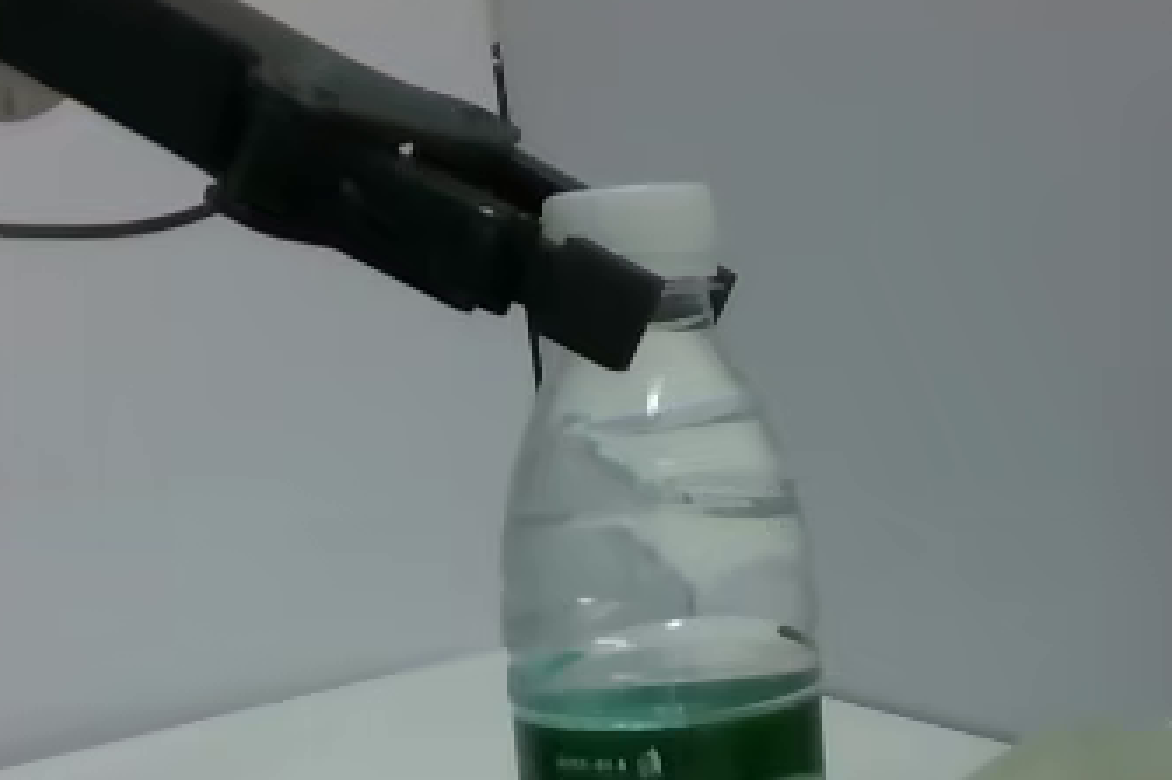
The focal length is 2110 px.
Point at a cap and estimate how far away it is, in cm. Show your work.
Position in the image: (662, 229)
Edge pixels: (544, 230), (715, 230)
Size in pixels = 715 − 544 = 171 px
True size ≈ 3.3 cm
Depth = focal length × true size / size in pixels = 2110 × 3.3 / 171 = 40.7 cm
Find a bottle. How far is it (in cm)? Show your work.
Position in the image: (655, 550)
Edge pixels: (513, 680), (816, 651)
Size in pixels = √((816 − 513)² + (680 − 651)²) = 304 px
True size ≈ 5.9 cm
Depth = focal length × true size / size in pixels = 2110 × 5.9 / 304 = 41.0 cm
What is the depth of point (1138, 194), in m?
0.625
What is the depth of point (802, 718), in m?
0.407
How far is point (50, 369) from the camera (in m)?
0.859
